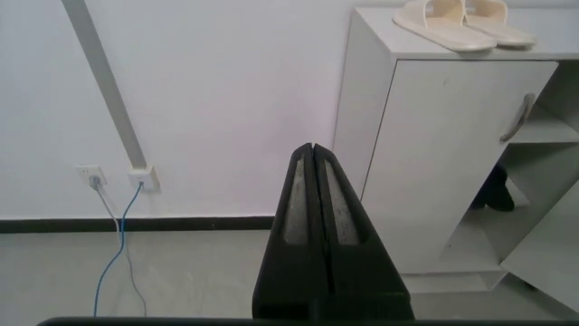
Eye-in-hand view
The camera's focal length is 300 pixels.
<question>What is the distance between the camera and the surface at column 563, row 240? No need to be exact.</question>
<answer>roughly 68cm</answer>
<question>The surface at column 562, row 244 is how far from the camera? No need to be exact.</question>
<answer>roughly 68cm</answer>
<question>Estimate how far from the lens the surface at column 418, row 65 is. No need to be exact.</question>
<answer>roughly 42cm</answer>
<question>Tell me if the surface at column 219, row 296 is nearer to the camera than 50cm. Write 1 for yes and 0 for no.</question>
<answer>0</answer>
